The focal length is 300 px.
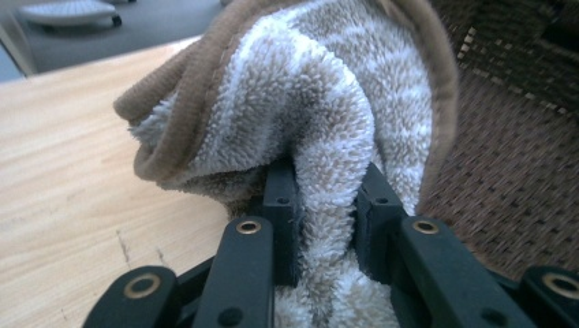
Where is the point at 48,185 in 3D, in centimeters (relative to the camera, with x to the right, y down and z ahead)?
(-20.7, 1.8, 25.2)

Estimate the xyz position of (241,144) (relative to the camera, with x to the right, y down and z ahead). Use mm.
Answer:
(-14, -6, 87)

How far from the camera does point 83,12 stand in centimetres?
153.5

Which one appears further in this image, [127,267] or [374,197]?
[127,267]

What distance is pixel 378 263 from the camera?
0.08 metres

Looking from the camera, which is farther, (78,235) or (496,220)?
(496,220)

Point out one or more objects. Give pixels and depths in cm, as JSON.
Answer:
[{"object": "towel", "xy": [307, 115], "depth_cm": 8.6}]

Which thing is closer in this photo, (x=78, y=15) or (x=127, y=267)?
(x=127, y=267)

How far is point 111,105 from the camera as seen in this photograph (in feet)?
1.07

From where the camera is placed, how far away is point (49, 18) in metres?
1.49

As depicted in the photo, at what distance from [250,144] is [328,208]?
0.03m

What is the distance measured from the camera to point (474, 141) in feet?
1.02

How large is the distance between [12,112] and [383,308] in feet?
1.31

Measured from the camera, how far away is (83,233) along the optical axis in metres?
0.23

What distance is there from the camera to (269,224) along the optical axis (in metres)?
0.07

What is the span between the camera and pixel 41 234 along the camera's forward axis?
22.2 centimetres

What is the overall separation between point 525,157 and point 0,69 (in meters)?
1.63

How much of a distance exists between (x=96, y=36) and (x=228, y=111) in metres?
1.92
